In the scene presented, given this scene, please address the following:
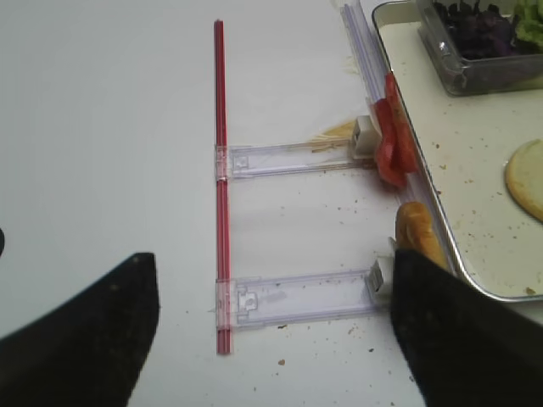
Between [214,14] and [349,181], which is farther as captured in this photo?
[214,14]

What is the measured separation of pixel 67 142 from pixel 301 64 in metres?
0.27

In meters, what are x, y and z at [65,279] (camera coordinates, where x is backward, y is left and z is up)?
(-0.348, 0.171, -0.079)

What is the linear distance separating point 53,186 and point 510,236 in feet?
1.36

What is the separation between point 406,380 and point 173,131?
0.31 metres

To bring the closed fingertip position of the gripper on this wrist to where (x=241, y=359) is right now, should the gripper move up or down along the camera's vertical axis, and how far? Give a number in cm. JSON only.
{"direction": "down", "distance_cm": 10.1}

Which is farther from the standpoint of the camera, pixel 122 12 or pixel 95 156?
pixel 122 12

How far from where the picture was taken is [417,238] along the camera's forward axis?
0.26m

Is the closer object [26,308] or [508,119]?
[26,308]

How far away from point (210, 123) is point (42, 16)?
1.001 ft

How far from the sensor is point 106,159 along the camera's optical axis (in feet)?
1.36

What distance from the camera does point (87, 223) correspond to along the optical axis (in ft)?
1.23

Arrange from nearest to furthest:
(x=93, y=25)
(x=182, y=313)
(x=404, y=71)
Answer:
(x=182, y=313), (x=404, y=71), (x=93, y=25)

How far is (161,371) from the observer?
306 mm

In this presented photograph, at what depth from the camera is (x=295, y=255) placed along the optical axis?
13.80 inches

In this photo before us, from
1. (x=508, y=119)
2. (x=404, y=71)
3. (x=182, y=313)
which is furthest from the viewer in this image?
(x=404, y=71)

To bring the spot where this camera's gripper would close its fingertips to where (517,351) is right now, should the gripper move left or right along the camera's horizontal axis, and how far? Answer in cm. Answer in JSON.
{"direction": "right", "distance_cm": 3.8}

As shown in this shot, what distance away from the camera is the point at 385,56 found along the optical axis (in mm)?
452

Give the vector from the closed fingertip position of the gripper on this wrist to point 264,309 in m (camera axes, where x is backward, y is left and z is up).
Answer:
(-0.206, 0.007, -0.071)

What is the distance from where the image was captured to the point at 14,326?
329 millimetres

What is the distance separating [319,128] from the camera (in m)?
0.43

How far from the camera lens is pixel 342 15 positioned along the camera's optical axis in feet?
1.72

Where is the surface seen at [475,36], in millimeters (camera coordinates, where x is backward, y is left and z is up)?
(-441, -214, 156)

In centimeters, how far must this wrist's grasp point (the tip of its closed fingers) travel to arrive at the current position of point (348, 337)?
21.9

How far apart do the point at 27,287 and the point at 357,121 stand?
1.029ft

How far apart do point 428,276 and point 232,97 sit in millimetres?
384

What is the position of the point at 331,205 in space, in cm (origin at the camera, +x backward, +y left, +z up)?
(-37.6, -5.3, -2.0)
